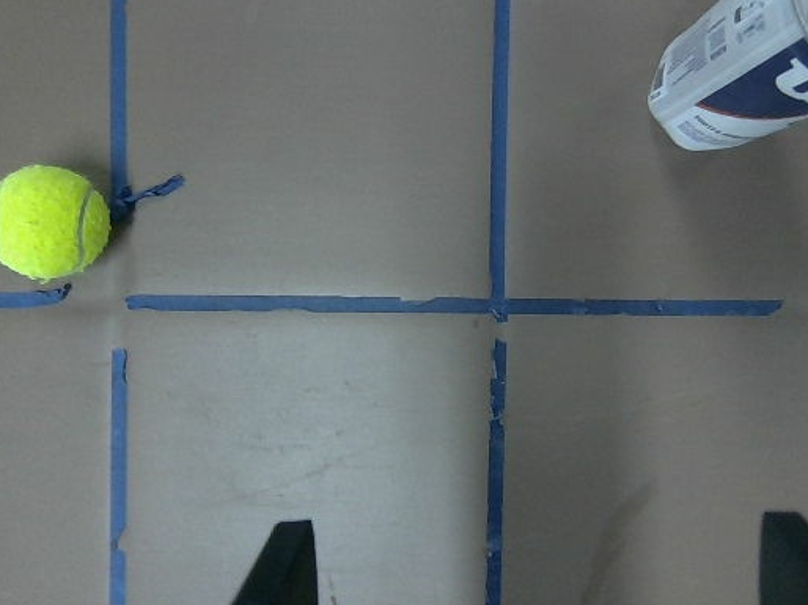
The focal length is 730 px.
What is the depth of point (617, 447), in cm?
47.4
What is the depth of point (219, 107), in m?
0.457
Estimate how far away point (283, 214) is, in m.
0.461
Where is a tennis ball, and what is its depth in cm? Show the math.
Position in the image: (43, 223)
Endpoints: (3, 264), (88, 179)
Apparent size = √((88 - 3)² + (264 - 179)²) = 120 px
True size ≈ 6.6 cm
Depth = focal length · true size / apparent size = 730 · 6.6 / 120 = 40.1 cm
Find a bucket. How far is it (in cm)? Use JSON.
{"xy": [785, 52], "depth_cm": 29.5}
